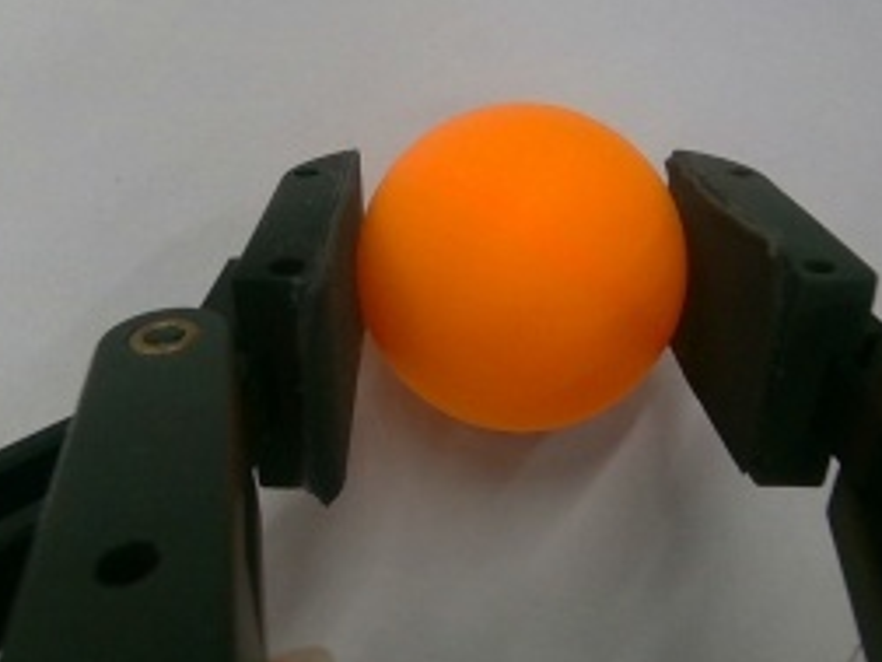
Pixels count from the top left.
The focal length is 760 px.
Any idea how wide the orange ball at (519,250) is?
38 millimeters.
